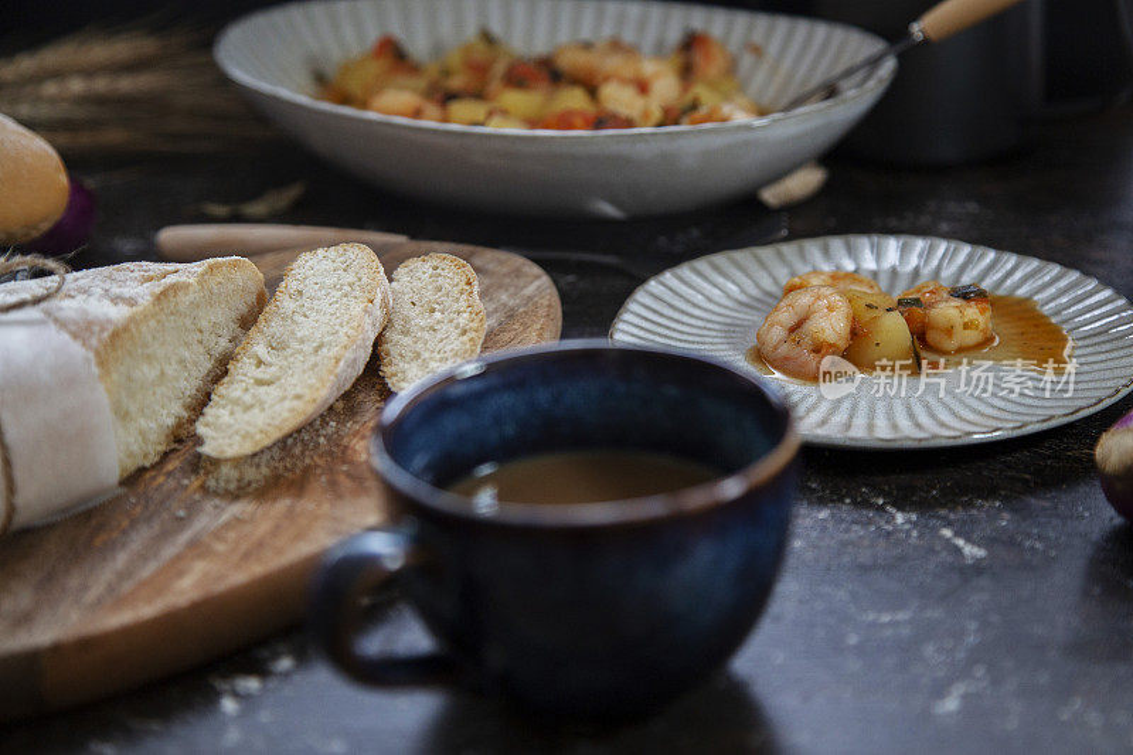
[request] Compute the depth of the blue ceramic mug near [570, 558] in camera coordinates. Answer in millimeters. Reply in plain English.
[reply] The blue ceramic mug near [570, 558] has a depth from the camera of 440 millimeters.
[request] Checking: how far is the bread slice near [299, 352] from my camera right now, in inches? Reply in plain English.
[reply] Looking through the camera, the bread slice near [299, 352] is about 24.4 inches away.
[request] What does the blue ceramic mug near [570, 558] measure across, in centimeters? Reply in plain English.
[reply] The breadth of the blue ceramic mug near [570, 558] is about 9.7 centimeters.
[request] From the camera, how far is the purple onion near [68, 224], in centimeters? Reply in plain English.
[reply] The range from the camera to the purple onion near [68, 224] is 80.1 centimeters.
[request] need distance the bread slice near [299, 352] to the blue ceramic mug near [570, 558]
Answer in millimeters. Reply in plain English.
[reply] Going straight from the bread slice near [299, 352] to the blue ceramic mug near [570, 558] covers 212 millimeters.
